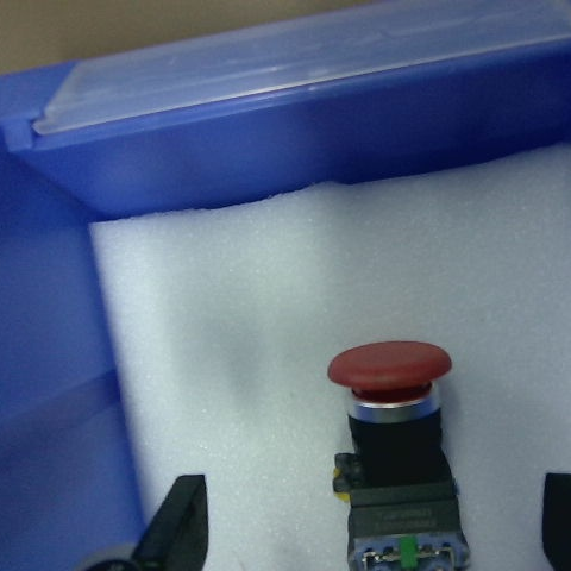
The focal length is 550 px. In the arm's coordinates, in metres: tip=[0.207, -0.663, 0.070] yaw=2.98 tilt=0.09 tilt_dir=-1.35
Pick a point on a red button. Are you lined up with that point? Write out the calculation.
Red button: at (390, 446)
Spot straight below the gripper: (379, 478)
Gap right in the image ≈ 0.003 m
Gap up in the image ≈ 0.010 m
Image right, in the arm's axes = (cos(yaw), sin(yaw)) = (cos(2.98), sin(2.98)) = (-0.987, 0.161)
Image up, in the arm's axes = (-sin(yaw), cos(yaw)) = (-0.161, -0.987)
Move = gap right × image right + gap up × image up = 0.003 × (-0.987, 0.161) + 0.010 × (-0.161, -0.987) = (-0.005, -0.009) m
Target = tip + move = (0.207, -0.663) + (-0.005, -0.009) = (0.202, -0.672) m
Distance to move = √((-0.005)² + (-0.009)²) = 0.010 m
Lined up (within 0.02 m)? 0.010 < 0.02, so yes
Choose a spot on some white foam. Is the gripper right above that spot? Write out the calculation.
White foam: at (252, 309)
Spot straight below the gripper: (379, 478)
Gap right in the image ≈ -0.042 m
Gap up in the image ≈ 0.049 m
Image right, in the arm's axes = (cos(yaw), sin(yaw)) = (cos(2.98), sin(2.98)) = (-0.987, 0.161)
Image up, in the arm's axes = (-sin(yaw), cos(yaw)) = (-0.161, -0.987)
Move = gap right × image right + gap up × image up = -0.042 × (-0.987, 0.161) + 0.049 × (-0.161, -0.987) = (0.034, -0.055) m
Target = tip + move = (0.207, -0.663) + (0.034, -0.055) = (0.241, -0.718) m
Distance to move = √(0.034² + (-0.055)²) = 0.065 m
Lined up (within 0.02 m)? 0.065 ≥ 0.02, so no
